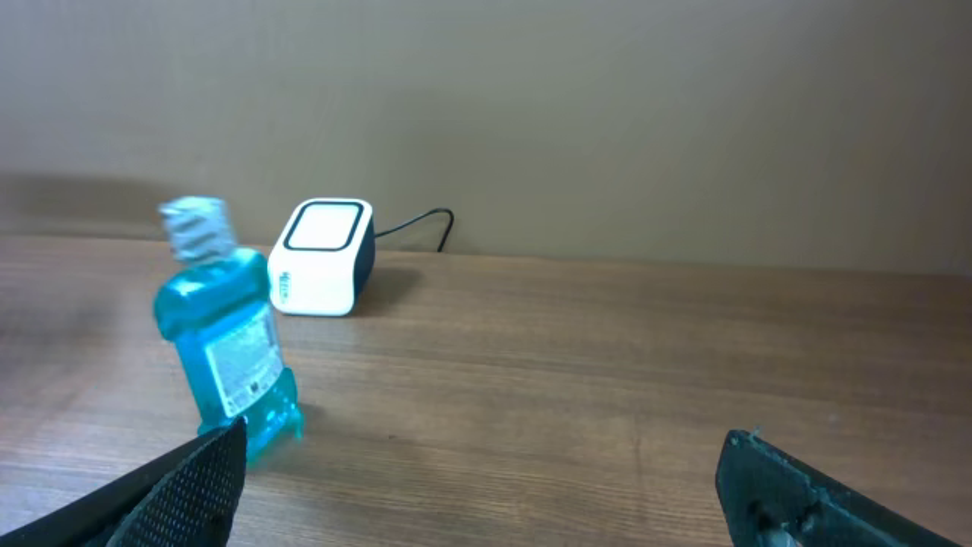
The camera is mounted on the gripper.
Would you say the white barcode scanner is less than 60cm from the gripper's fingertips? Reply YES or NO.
YES
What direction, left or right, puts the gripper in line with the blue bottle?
left
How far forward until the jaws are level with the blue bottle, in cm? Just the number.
16.7
